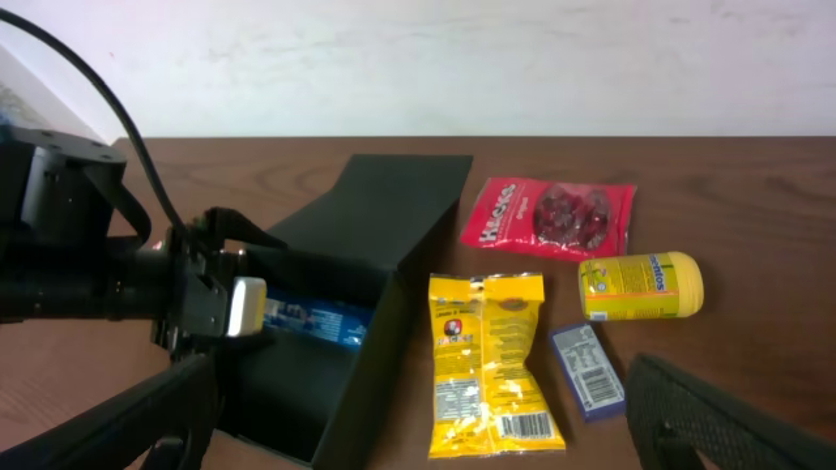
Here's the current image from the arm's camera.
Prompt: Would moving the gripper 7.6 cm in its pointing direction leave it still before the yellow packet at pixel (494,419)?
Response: yes

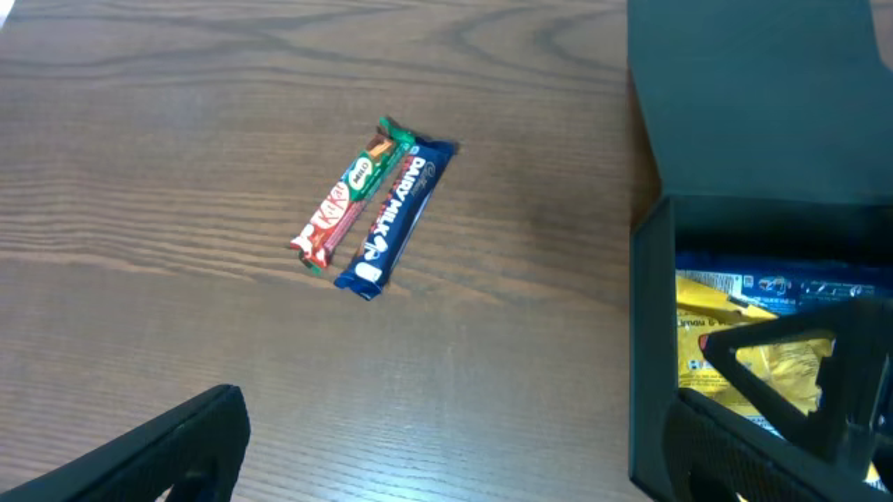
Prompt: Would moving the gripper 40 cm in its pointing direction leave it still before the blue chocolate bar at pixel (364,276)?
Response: no

